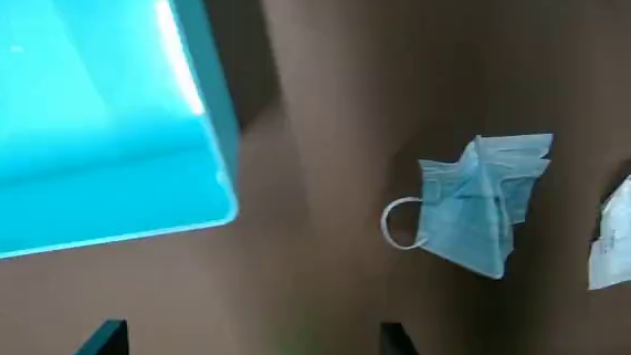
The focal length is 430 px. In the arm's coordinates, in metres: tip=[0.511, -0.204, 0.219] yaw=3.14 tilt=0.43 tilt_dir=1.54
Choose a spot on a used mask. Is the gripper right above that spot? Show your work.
Used mask: at (474, 199)
Where the gripper would land: (276, 108)
Gap right in the image: about 0.164 m
Gap up in the image: about -0.071 m
Image right, in the arm's axes = (cos(yaw), sin(yaw)) = (cos(3.14), sin(3.14)) = (-1.000, 0.002)
Image up, in the arm's axes = (-sin(yaw), cos(yaw)) = (-0.002, -1.000)
Move = gap right * image right + gap up * image up = 0.164 * (-1.000, 0.002) + (-0.071) * (-0.002, -1.000) = (-0.164, 0.071) m
Goal = tip + move = (0.511, -0.204) + (-0.164, 0.071) = (0.347, -0.133) m
Distance to move = sqrt((-0.164)^2 + 0.071^2) = 0.179 m
Lined up (within 0.02 m)? 0.179 >= 0.02, so no
